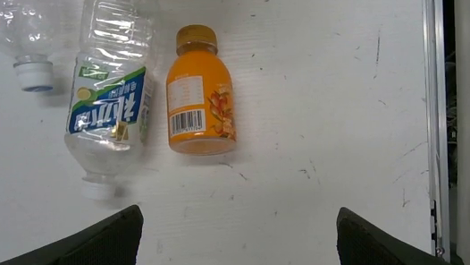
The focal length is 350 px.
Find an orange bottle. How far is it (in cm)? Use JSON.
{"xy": [200, 89], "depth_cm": 30.6}
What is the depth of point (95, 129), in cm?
30.4
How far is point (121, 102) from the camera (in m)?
0.306
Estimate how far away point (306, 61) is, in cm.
37.9
